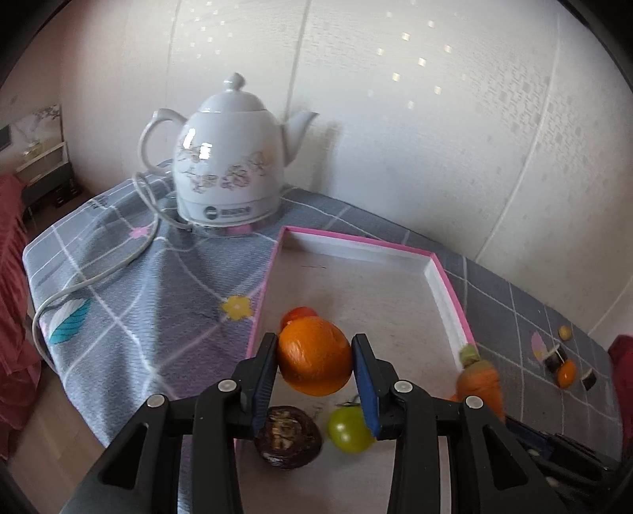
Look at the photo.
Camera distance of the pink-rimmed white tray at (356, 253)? 284 mm
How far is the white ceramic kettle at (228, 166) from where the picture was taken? 232 mm
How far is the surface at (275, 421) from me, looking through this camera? 126 mm
